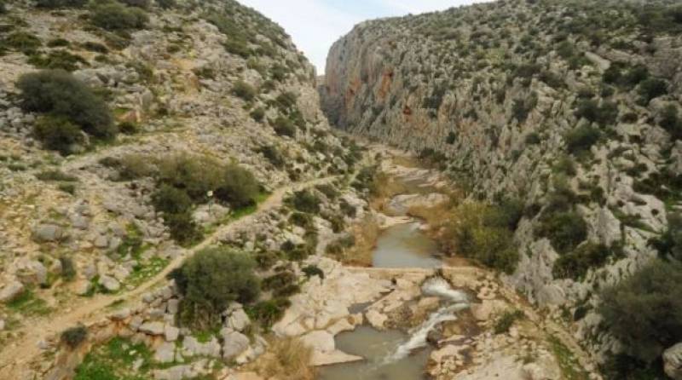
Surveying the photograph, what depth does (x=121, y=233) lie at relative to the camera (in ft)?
83.3

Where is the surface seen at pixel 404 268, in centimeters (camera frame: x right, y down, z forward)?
(467, 579, 3372)

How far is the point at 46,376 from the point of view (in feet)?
57.3

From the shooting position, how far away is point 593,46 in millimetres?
46000

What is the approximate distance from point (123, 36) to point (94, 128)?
60.2ft

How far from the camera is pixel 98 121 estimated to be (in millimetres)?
32250

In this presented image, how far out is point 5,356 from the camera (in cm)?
1736

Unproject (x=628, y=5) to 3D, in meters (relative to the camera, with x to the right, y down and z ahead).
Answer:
(37.18, -23.85, 59.31)

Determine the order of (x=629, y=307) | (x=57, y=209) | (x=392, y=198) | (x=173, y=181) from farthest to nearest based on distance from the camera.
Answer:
(x=392, y=198) > (x=173, y=181) > (x=57, y=209) > (x=629, y=307)

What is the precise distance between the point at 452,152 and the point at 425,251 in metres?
29.9

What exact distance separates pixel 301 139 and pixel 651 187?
3380 cm

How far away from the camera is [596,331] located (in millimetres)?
22391

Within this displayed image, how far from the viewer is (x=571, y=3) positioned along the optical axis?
69312 mm

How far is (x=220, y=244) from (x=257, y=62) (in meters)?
34.7

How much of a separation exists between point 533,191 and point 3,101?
37.3 metres

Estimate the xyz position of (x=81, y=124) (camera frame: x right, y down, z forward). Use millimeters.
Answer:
(-17921, -4502, 31688)

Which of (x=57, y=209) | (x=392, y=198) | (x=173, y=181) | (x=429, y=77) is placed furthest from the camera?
(x=429, y=77)

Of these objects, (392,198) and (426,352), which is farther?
(392,198)

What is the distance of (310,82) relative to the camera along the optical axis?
76.9 metres

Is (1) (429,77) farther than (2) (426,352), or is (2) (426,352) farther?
(1) (429,77)

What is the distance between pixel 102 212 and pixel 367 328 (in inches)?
649

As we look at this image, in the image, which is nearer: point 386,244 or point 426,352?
point 426,352

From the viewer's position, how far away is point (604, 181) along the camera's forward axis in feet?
98.9
